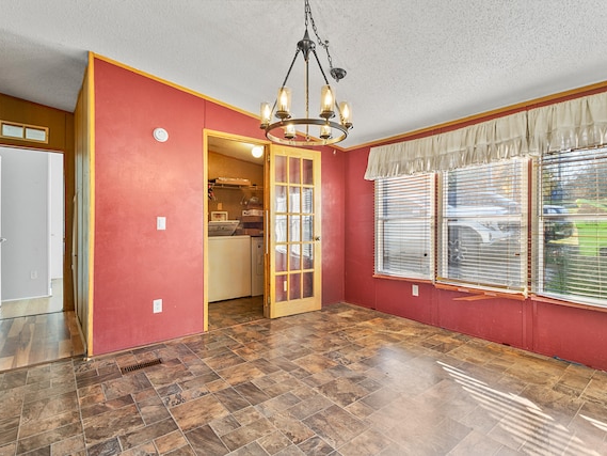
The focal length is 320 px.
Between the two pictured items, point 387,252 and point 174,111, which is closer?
point 174,111

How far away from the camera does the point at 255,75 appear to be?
117 inches

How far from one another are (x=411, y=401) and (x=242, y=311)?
2.68 metres

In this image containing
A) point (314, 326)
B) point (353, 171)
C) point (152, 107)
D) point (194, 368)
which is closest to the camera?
point (194, 368)

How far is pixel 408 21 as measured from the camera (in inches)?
83.7

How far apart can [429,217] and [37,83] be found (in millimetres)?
4645

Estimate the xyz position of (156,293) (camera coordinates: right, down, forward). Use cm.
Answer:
(-147, 65, 322)

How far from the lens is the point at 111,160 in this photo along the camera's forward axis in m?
2.95

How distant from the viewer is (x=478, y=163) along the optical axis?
10.7 feet

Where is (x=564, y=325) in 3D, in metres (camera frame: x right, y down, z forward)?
(2.29, 0.85, 2.81)

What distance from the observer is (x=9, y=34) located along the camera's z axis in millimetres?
2588

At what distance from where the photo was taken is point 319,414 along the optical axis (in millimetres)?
2027

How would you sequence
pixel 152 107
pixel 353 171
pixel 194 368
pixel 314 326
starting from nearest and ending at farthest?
pixel 194 368 → pixel 152 107 → pixel 314 326 → pixel 353 171

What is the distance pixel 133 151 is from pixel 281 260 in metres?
2.07

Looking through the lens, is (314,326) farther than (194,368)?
Yes

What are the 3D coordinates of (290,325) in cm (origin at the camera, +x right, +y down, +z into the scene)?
(-15, 115, 381)

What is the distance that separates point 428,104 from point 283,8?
1804 millimetres

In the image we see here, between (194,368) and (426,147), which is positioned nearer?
(194,368)

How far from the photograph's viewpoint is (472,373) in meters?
2.58

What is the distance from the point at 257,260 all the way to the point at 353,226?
1638mm

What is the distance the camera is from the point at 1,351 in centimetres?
293

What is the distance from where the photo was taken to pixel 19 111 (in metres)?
4.01

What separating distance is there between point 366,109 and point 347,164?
4.77 ft
